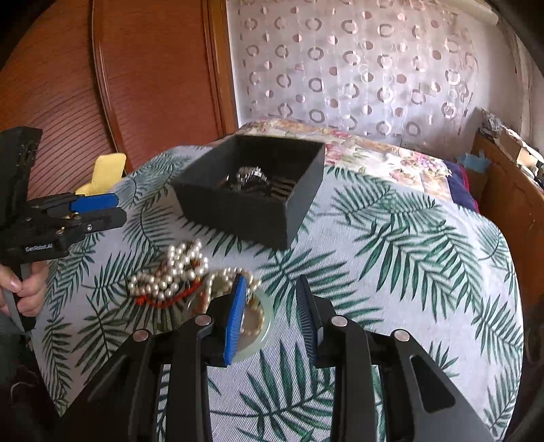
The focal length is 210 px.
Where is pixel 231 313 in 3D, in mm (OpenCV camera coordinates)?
(-17, 35, 81)

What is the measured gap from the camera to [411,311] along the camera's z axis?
13.1cm

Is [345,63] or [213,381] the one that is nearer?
[213,381]

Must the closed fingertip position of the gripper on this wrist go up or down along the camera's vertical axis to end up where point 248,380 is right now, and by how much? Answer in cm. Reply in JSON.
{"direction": "down", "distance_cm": 6.4}

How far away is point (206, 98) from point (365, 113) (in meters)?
1.366

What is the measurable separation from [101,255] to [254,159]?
24.4 cm

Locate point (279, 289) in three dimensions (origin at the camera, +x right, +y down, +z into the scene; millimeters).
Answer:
(7, 48, 162)

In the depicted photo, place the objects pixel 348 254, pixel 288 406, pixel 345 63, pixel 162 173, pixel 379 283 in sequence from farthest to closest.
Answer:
pixel 345 63 > pixel 162 173 > pixel 348 254 > pixel 379 283 > pixel 288 406

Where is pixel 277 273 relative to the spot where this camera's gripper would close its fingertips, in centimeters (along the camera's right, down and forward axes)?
(0.4, 0.1, 4.4)

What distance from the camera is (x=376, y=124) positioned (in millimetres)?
1567

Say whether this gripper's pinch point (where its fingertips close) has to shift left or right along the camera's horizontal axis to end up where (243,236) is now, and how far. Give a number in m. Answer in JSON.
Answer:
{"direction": "left", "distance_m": 0.027}

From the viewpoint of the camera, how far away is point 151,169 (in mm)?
358

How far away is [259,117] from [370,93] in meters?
1.181

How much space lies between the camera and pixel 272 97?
5.993 ft

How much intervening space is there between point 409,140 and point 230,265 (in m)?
2.036

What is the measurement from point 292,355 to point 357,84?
6.565 feet

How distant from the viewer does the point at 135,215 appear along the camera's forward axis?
25.2 centimetres

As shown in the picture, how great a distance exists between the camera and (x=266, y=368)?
0.387 ft

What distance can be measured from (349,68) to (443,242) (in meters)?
1.885

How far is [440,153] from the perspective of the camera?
4.532 ft

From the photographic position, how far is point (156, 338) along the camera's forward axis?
0.211ft

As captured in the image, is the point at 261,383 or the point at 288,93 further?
the point at 288,93

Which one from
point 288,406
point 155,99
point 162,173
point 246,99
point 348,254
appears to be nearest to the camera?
point 288,406

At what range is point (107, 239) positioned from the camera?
22.3cm

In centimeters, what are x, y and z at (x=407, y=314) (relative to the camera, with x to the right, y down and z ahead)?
(10.9, 6.8, 13.1)

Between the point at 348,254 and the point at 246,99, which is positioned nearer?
the point at 348,254

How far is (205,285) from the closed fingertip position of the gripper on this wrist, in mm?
60
